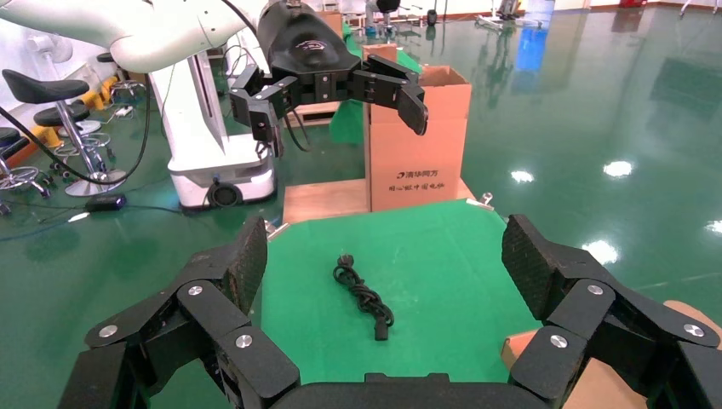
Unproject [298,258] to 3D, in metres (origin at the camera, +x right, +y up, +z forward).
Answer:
(-0.149, -0.115, 0.854)

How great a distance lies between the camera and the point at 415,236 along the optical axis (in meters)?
0.904

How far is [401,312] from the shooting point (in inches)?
27.96

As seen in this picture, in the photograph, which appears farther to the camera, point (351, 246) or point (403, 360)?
point (351, 246)

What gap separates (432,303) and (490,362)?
0.152 metres

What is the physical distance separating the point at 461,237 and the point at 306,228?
386 millimetres

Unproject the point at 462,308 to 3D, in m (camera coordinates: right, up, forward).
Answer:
(0.191, -0.192, 0.712)

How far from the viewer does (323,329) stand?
2.244ft

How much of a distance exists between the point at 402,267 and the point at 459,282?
4.89 inches

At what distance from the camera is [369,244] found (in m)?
0.891

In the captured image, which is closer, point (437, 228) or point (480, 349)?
point (480, 349)

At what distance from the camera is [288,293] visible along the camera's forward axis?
0.766 meters

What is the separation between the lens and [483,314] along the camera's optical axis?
0.697 meters

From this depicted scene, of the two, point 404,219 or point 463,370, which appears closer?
point 463,370

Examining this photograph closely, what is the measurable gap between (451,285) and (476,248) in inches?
5.49

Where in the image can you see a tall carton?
[417,141]

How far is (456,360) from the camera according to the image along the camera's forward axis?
620 mm

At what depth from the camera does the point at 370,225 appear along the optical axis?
952 millimetres

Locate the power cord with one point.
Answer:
(363,296)
